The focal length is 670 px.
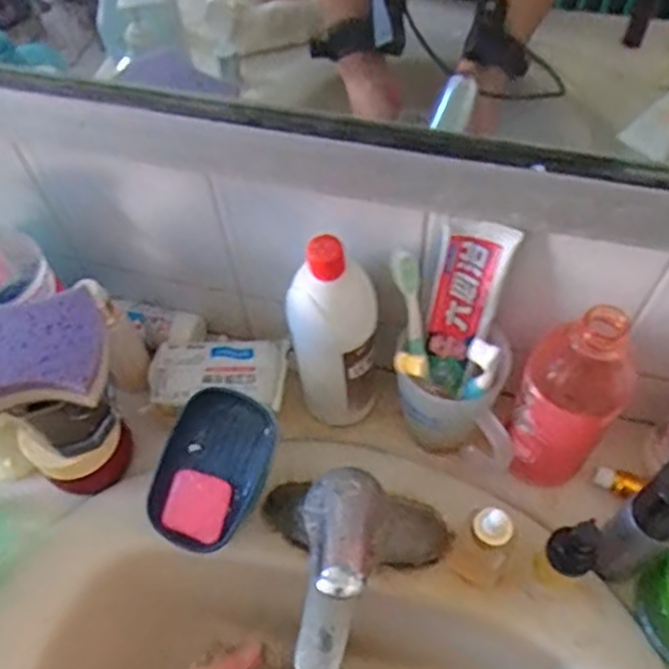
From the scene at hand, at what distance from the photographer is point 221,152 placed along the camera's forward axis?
0.403 m

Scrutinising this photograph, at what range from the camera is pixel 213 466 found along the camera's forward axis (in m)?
0.499

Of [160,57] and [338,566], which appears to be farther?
[160,57]

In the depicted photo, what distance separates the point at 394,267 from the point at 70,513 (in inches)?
12.68

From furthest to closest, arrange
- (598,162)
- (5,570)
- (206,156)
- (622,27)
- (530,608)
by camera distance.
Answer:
(622,27), (5,570), (530,608), (206,156), (598,162)

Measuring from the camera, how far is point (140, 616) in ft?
1.663

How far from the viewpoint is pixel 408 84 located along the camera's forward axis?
0.705 meters

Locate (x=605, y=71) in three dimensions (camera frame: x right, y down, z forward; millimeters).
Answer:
(305, -296, 757)

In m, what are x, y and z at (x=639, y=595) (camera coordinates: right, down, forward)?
(0.218, 0.186, 0.479)

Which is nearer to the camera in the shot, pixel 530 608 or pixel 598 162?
pixel 598 162

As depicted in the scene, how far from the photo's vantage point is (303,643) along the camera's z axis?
41.1 centimetres

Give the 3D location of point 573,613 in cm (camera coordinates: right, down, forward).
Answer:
(16.3, 19.0, 45.9)

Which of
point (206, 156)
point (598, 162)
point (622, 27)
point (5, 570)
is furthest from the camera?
point (622, 27)

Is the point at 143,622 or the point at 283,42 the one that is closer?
the point at 143,622

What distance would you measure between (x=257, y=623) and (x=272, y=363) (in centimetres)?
20.1

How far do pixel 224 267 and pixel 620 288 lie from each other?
0.293 metres

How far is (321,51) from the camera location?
2.277 feet

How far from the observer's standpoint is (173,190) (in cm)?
46.1

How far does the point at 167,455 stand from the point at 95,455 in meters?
0.059

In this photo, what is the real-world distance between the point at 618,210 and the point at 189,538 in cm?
35.6

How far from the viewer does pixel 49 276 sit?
1.607ft

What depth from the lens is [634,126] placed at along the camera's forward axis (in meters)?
0.674

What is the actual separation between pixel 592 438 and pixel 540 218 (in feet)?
0.555
